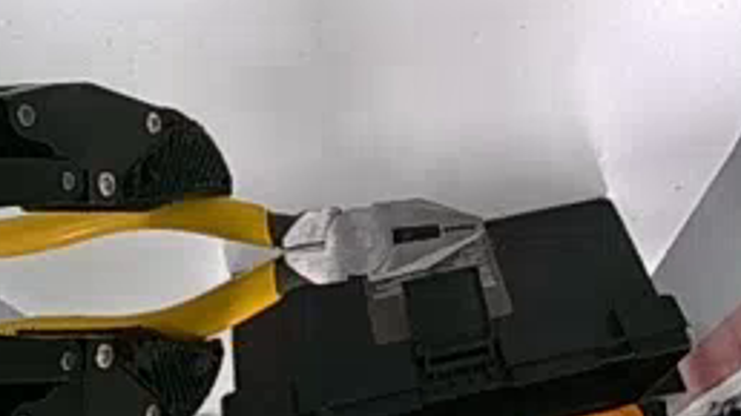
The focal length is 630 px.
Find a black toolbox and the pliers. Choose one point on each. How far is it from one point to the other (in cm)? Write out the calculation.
Black toolbox: pixel (486, 377), depth ≈ 45.5 cm
Pliers: pixel (380, 242), depth ≈ 18.6 cm
Difference across the image ≈ 10.4 cm
Depth difference = 45.5 - 18.6 = 26.9 cm
Straight-line distance = sqrt(difference across the image^2 + depth difference^2) = sqrt(10.4^2 + 26.9^2) = 28.8 cm
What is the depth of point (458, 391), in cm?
44.8
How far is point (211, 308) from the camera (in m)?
0.180
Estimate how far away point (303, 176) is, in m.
0.421
